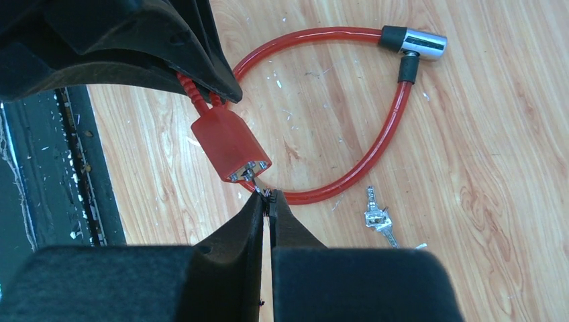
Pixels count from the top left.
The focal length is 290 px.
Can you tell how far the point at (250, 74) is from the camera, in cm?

about 31.1 centimeters

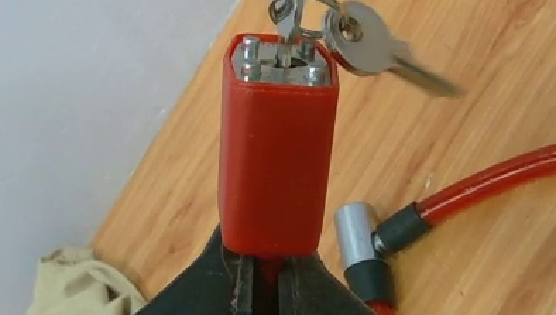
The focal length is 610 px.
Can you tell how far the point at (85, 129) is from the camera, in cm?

about 60.4 centimeters

